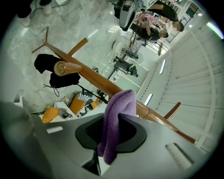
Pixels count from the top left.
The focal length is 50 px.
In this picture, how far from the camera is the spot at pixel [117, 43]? Looks like 1.66 meters.
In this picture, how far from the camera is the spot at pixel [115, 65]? Looks like 3.35 meters.
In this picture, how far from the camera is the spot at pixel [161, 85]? Looks like 2.09 meters.
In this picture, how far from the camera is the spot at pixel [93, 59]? Looks like 1.47 meters.
